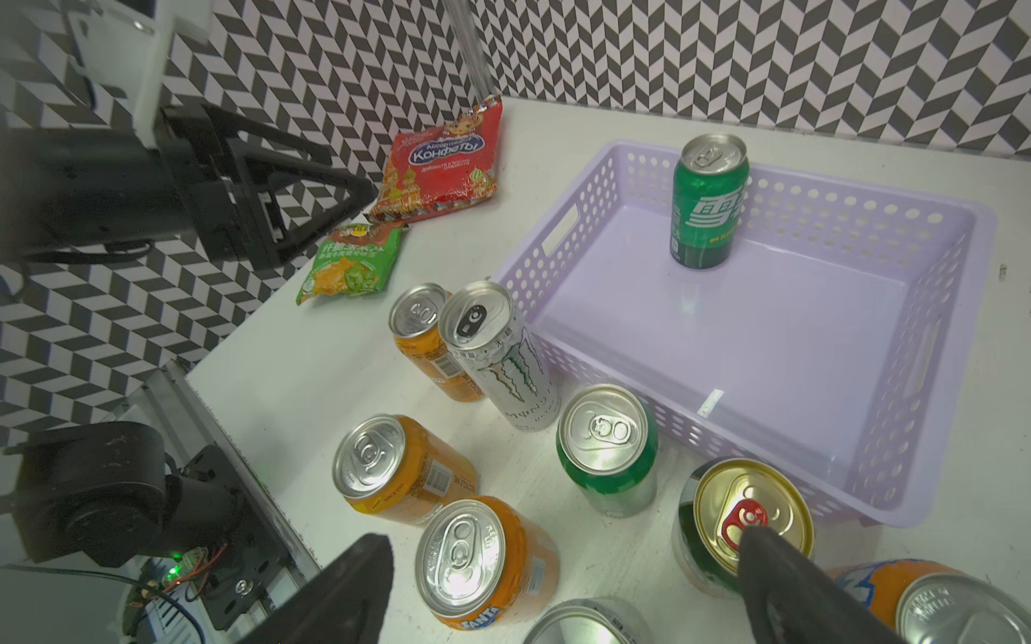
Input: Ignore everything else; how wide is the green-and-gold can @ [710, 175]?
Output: Around 61 millimeters
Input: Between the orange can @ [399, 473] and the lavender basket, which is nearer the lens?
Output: The orange can
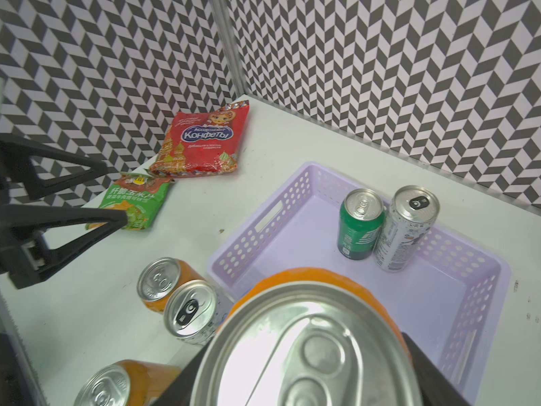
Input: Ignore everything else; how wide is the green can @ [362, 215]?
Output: Around 58 millimeters
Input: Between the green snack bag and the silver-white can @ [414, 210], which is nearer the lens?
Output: The silver-white can
